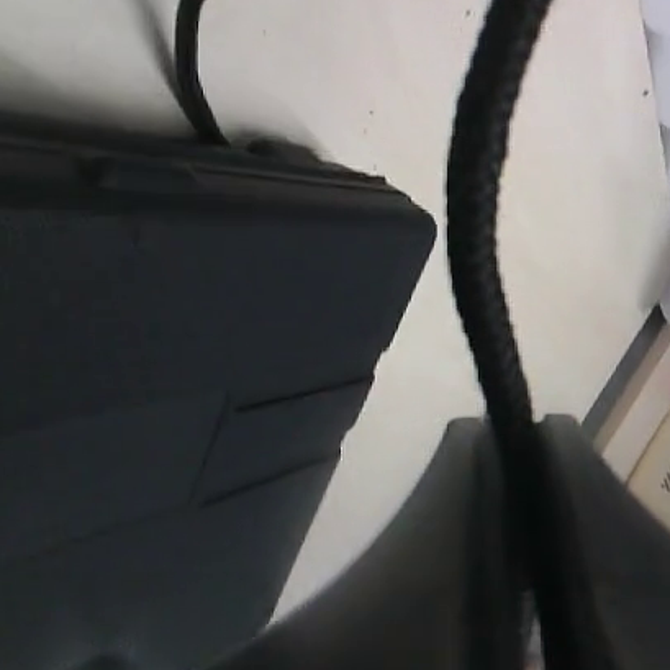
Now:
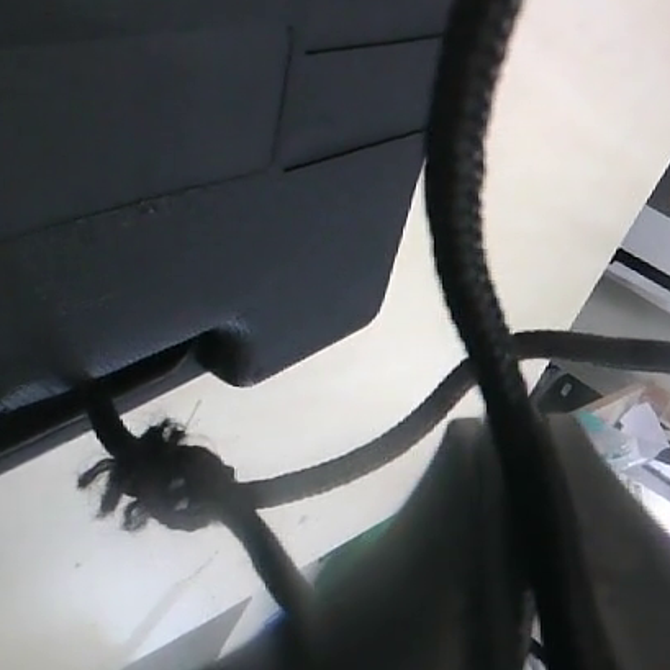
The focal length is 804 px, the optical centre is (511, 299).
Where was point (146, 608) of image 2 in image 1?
out of view
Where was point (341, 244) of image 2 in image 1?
[242, 564]
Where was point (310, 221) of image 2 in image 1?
[215, 547]
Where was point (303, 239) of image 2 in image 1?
[206, 564]
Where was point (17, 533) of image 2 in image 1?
out of view
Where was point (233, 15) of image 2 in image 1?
[180, 390]
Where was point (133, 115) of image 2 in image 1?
[75, 477]
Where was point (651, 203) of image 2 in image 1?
hidden
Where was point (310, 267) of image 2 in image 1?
[208, 589]
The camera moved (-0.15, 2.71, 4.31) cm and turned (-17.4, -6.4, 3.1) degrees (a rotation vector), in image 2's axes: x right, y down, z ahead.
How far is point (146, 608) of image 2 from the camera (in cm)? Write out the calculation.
Same point in image 1: out of view, so can't triangulate
Depth ≈ 45.9 cm
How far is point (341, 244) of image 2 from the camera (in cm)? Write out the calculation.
Same point in image 1: (242, 564)
Lens distortion: small
Corrected for the turn = (242, 564) rotated by (17.4, 6.4, -3.1) degrees = (357, 317)
Parallax in y = 317 − 244 = 73 px
Pixels from centre = 317 − 299 = 18 px
Depth = (focal length × move down − pixels from centre × move ahead) ÷ parallax = (804 × 2.71 − 18 × 4.31) ÷ 73 = (2178.84 − 77.58) ÷ 73 = 2101.26 ÷ 73 = 28.8 cm
